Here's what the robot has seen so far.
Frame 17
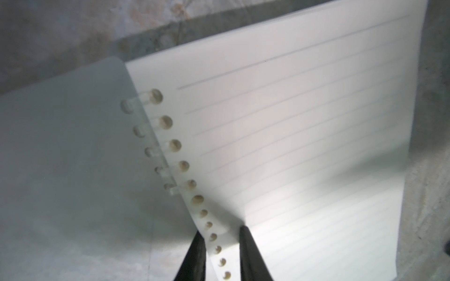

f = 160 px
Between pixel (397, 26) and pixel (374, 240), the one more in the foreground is pixel (397, 26).
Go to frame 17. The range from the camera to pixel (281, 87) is eight centimetres.
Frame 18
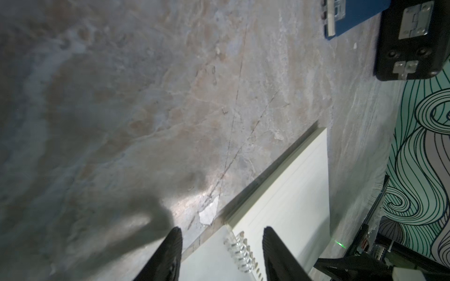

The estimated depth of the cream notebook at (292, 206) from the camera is eighteen centimetres.
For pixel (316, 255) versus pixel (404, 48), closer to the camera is pixel (404, 48).
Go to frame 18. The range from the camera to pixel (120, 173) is eight centimetres.
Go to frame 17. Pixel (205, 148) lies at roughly eight centimetres from the camera.
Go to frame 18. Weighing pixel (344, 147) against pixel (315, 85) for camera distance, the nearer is pixel (315, 85).
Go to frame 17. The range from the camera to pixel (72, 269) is nine centimetres.
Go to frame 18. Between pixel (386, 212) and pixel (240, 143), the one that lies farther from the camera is pixel (386, 212).
